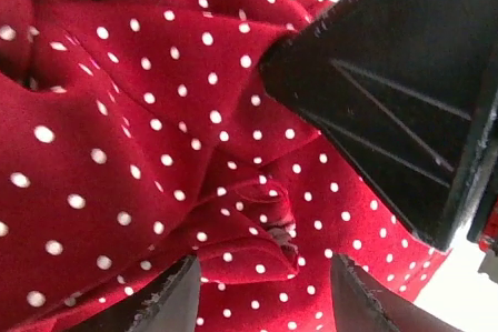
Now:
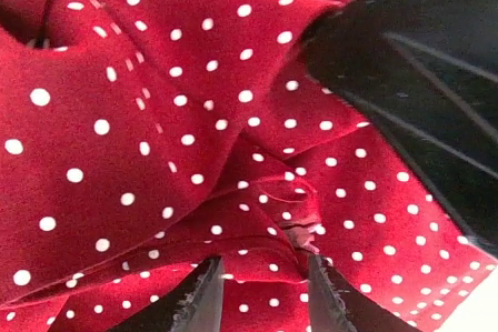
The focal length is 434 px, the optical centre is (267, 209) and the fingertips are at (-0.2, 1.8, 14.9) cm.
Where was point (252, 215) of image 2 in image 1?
[234, 219]
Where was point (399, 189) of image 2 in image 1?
[360, 188]
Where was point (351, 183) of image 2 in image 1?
[317, 186]
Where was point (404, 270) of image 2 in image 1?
[371, 261]
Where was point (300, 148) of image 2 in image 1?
[269, 157]
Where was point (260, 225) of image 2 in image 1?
[242, 228]
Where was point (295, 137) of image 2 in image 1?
[263, 146]
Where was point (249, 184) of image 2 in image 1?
[227, 191]
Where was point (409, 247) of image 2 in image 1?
[374, 239]
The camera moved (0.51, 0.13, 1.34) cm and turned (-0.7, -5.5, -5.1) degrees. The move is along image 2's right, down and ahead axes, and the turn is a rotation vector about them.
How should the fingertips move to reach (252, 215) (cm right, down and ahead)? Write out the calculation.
Same point in image 1: (234, 219)
Lens distortion: too large to triangulate
Estimated depth: about 14.0 cm
Right of the camera = (x - centre x) * depth / focal length = (252 - 267) * 14.0 / 434 = -0.5 cm
Down from the camera = (y - centre y) * depth / focal length = (215 - 209) * 14.0 / 434 = 0.2 cm
Offset = (right, down, depth) - fingertips = (-0.5, 0.2, 14.0) - (-0.2, 1.8, 14.9) = (-0.3, -1.6, -0.9) cm
Between the fingers? maybe
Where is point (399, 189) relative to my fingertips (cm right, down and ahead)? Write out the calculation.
Same point in image 1: (360, 188)
Lens distortion: small
Corrected for the turn = (360, 188) rotated by (0.7, 5.5, 5.1) degrees = (406, 193)
Shift in x = 406 - 399 = 7 px, too small to triangulate
Estimated depth: about 15.2 cm
Right of the camera = (x - centre x) * depth / focal length = (399 - 267) * 15.2 / 434 = 4.6 cm
Down from the camera = (y - centre y) * depth / focal length = (189 - 209) * 15.2 / 434 = -0.7 cm
Offset = (right, down, depth) - fingertips = (4.6, -0.7, 15.2) - (-0.2, 1.8, 14.9) = (4.8, -2.5, 0.3) cm
Between the fingers? no
